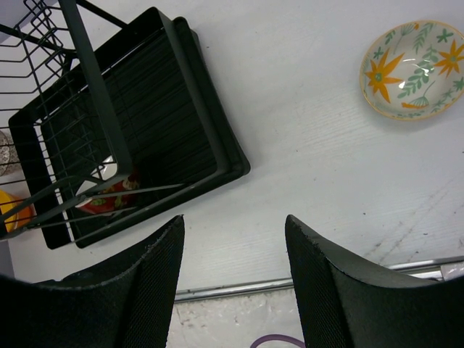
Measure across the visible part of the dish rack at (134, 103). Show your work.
Physical size ≈ 35.4 cm
Edge pixels: (125, 23), (125, 228)
Apparent size = 228 - 23 = 205 px
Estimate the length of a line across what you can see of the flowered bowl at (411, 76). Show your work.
Physical size ≈ 11.9 cm
Edge pixels: (411, 22), (411, 119)
Apparent size = 119 - 22 = 97 px
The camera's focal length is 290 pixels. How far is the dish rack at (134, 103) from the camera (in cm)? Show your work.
Distance = focal length × physical size / apparent size = 290 × 35.4 / 205 = 50.1 cm
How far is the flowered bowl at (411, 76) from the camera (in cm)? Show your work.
Distance = focal length × physical size / apparent size = 290 × 11.9 / 97 = 35.6 cm
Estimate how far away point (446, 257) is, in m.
0.383
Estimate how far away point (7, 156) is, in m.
0.669
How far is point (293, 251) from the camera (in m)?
0.123
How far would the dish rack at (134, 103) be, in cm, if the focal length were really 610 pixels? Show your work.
Distance = focal length × physical size / apparent size = 610 × 35.4 / 205 = 105.3 cm
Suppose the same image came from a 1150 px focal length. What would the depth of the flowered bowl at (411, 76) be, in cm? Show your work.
Distance = focal length × physical size / apparent size = 1150 × 11.9 / 97 = 141.1 cm
